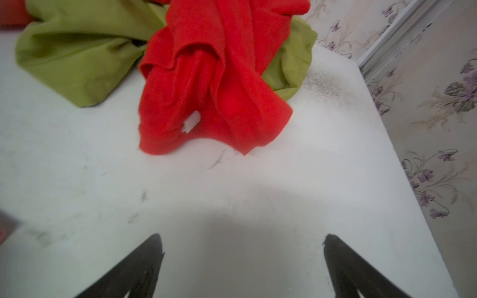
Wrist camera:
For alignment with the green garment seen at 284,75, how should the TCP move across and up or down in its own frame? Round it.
0.06 m right, 0.07 m up
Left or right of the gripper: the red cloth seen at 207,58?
left
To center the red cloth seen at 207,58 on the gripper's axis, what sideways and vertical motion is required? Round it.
0.02 m left, 0.09 m up
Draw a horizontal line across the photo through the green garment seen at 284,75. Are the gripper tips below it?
yes
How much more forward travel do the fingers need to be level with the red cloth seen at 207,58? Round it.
0.08 m
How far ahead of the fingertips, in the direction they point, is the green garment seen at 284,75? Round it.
0.20 m
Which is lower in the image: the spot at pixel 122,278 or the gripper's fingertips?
the spot at pixel 122,278
